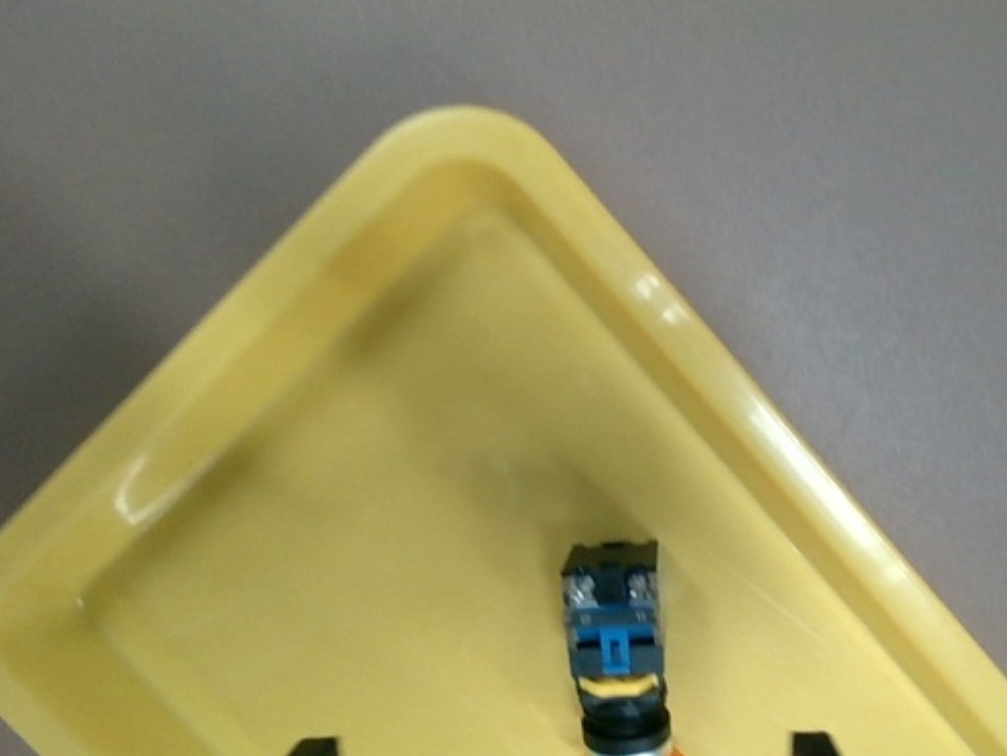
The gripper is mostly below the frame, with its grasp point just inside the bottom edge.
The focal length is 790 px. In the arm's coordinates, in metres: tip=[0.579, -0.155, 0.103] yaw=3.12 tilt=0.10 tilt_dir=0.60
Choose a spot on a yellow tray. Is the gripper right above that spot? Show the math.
Yellow tray: at (315, 532)
Where the gripper would land: (598, 625)
Offset right in the picture ≈ -0.102 m
Offset up in the picture ≈ 0.018 m
Picture right, in the arm's axes = (cos(yaw), sin(yaw)) = (cos(3.12), sin(3.12)) = (-1.000, 0.022)
Picture up, in the arm's axes = (-sin(yaw), cos(yaw)) = (-0.022, -1.000)
Move = offset right * picture right + offset up * picture up = -0.102 * (-1.000, 0.022) + 0.018 * (-0.022, -1.000) = (0.102, -0.020) m
Target = tip + move = (0.579, -0.155) + (0.102, -0.020) = (0.681, -0.175) m
Length of the move = sqrt(0.102^2 + (-0.020)^2) = 0.104 m
Lined up (within 0.02 m)? 0.104 >= 0.02, so no
